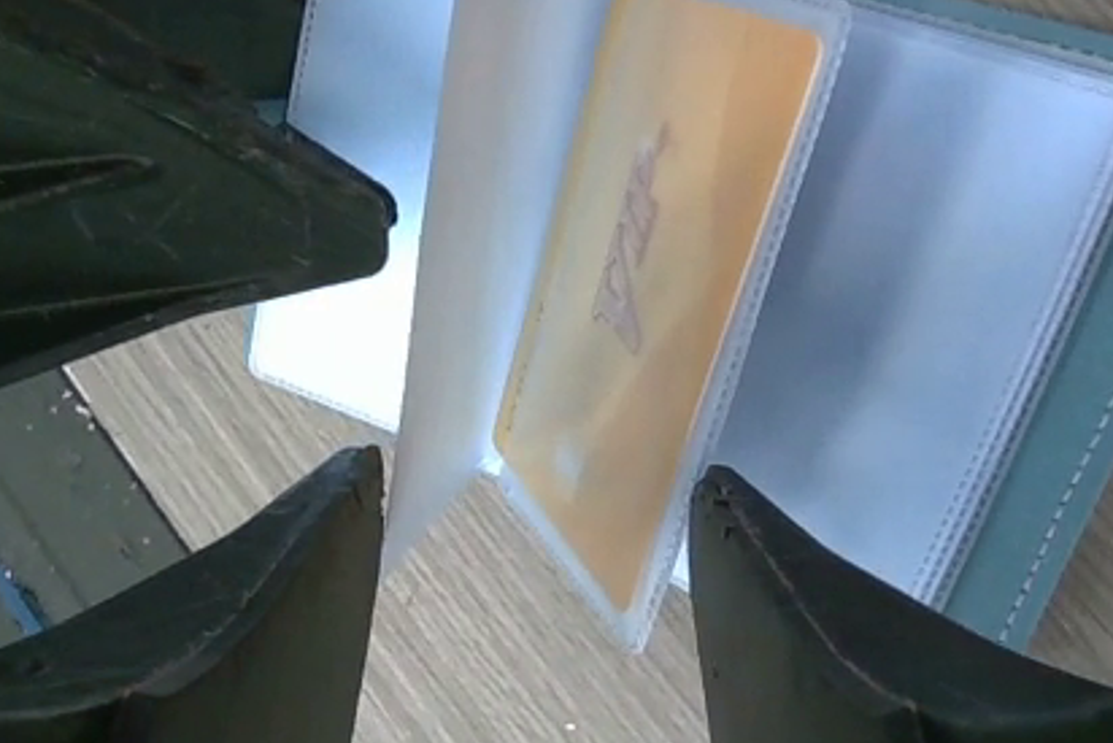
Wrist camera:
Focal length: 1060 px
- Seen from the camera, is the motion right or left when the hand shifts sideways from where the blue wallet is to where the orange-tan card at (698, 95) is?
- left
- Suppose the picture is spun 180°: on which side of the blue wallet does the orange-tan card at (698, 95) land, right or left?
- right
